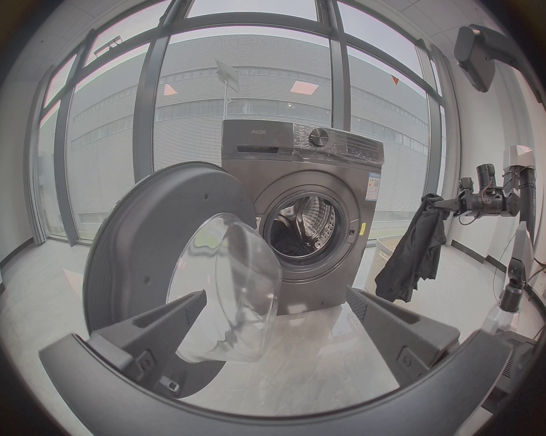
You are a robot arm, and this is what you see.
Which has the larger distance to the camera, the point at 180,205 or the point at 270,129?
the point at 270,129
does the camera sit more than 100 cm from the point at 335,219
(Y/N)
N
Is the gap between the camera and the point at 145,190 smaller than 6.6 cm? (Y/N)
N
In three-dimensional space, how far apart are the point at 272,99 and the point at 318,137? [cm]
about 80.3 cm
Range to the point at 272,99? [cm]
about 90.0 cm
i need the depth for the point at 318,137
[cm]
about 40.9 cm
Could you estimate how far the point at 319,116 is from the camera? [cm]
about 97.6 cm
